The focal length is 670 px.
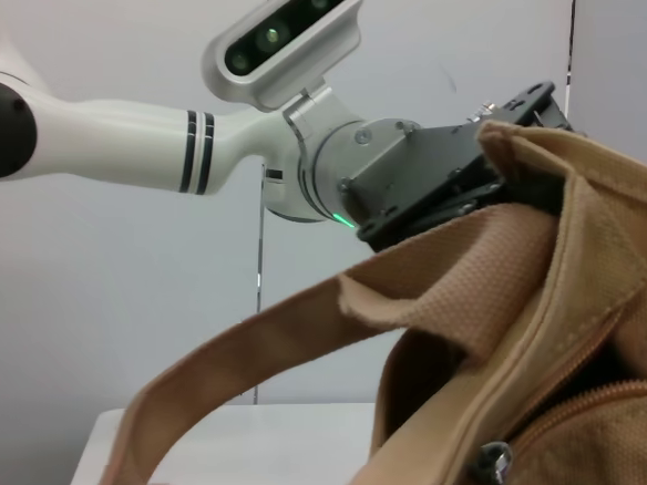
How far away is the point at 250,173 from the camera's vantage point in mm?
845

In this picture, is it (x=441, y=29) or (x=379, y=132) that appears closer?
(x=379, y=132)

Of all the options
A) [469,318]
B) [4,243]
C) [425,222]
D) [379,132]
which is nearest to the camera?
[469,318]

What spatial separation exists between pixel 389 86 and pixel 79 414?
573 mm

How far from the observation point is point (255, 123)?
44.2cm

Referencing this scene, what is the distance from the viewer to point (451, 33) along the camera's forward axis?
873 mm

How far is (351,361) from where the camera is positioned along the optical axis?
0.901 m

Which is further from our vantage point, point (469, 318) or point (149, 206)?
point (149, 206)

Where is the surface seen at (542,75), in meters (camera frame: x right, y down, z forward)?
(0.292, -0.223, 0.903)

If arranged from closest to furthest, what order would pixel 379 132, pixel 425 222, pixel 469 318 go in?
pixel 469 318
pixel 425 222
pixel 379 132

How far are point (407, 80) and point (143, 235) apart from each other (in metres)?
0.390

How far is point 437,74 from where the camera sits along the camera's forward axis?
2.879 ft

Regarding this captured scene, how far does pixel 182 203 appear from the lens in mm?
834

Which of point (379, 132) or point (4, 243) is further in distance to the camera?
point (4, 243)

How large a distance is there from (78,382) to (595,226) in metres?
0.805

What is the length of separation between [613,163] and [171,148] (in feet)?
1.082

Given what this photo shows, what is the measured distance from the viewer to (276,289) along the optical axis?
2.862 feet

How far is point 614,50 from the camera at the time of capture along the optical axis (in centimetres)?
82.8

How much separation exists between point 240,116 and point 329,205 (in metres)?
0.170

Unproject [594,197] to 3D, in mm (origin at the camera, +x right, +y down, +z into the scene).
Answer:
(58, -10, 146)

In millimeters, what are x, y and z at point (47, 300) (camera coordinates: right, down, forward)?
(-337, 71, 822)

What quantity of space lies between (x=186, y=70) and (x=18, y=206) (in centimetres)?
25.8

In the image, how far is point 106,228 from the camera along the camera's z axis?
0.822 metres
